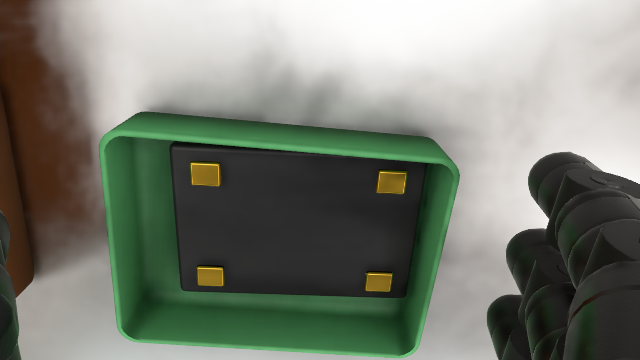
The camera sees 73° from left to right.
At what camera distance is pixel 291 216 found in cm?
21.0

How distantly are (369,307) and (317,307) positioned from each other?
0.098 ft

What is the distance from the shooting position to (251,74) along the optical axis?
7.83 inches

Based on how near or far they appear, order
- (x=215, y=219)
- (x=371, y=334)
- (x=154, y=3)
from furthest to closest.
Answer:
(x=371, y=334) > (x=215, y=219) > (x=154, y=3)

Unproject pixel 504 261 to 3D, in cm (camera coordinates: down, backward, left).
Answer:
(4.5, -24.1, -10.3)

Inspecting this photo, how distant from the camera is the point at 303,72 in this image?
0.199 meters

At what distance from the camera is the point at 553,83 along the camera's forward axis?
203 mm

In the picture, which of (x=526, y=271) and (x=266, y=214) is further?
(x=266, y=214)

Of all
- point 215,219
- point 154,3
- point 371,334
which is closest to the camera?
point 154,3

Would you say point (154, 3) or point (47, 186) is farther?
point (47, 186)

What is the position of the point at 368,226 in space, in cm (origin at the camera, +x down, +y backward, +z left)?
(2.3, -21.3, -2.4)

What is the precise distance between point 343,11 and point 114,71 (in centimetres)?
10.7

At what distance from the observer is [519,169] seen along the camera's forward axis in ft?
0.722

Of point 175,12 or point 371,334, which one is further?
point 371,334

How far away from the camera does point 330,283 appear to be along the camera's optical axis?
225 mm

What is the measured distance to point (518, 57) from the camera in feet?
0.651

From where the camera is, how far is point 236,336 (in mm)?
221

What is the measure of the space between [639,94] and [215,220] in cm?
21.2

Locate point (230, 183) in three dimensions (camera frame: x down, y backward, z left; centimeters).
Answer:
(0.2, -20.2, 4.2)

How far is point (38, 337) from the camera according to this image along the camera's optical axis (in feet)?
0.838

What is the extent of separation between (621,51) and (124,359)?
314mm

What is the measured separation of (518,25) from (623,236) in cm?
13.4

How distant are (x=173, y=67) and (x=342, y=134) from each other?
8.3cm
